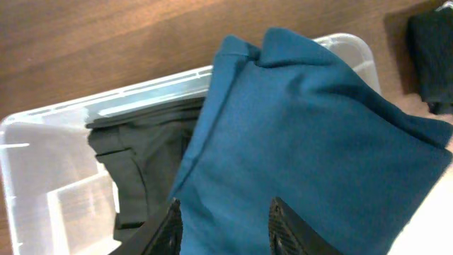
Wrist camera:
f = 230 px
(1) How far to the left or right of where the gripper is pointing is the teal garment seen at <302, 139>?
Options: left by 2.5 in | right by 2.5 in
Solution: right by 2.5 in
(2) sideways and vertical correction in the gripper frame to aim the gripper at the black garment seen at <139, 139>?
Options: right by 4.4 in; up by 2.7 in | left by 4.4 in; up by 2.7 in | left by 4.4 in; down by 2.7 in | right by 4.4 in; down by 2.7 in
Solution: left by 4.4 in; down by 2.7 in
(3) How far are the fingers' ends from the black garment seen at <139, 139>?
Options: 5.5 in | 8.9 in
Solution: 8.9 in
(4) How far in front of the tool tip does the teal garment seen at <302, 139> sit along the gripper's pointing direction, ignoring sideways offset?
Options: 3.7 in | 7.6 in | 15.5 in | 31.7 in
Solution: 3.7 in
